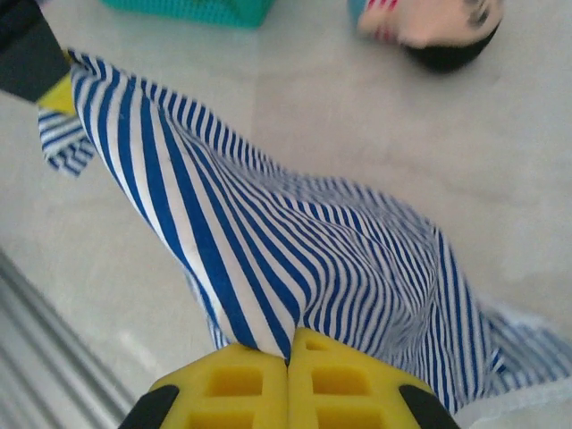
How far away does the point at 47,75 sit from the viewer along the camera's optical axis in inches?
9.39

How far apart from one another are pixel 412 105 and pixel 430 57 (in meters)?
0.053

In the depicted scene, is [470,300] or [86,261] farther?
[86,261]

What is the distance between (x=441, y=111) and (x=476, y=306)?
218 mm

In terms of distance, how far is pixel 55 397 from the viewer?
35.9cm

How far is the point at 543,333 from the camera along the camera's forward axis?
11.87 inches

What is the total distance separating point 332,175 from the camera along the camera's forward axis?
15.50 inches

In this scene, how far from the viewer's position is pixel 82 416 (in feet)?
1.140

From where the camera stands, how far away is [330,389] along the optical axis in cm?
7.1

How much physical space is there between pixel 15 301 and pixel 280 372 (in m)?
0.465

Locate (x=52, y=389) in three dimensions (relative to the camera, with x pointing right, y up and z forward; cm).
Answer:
(-23.9, -18.1, 36.3)

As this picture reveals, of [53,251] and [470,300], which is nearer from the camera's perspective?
[470,300]

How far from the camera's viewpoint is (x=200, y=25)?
1.686 ft

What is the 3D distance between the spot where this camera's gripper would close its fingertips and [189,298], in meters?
0.301

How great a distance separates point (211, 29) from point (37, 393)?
503mm

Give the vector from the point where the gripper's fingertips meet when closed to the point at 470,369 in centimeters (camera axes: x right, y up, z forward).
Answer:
(15.6, -9.4, 19.8)

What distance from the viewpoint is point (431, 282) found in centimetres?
30.9

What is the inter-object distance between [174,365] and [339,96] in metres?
0.355

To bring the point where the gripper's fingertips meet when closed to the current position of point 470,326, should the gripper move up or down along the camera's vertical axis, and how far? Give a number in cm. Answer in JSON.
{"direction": "down", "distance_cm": 6.2}

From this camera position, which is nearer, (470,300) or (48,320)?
(470,300)

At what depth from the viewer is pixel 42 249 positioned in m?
0.425

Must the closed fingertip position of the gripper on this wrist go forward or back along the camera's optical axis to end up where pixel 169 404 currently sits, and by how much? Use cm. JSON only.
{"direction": "back", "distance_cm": 3.5}

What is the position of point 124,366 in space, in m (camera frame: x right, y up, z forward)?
(-0.162, -0.156, 0.358)

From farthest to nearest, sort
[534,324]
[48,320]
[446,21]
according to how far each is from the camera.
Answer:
[48,320] > [446,21] > [534,324]

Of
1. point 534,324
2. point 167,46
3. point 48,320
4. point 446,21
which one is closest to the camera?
point 534,324

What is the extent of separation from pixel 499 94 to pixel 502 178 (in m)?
0.106

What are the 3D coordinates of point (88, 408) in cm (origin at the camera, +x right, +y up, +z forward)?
(-19.5, -19.4, 34.9)
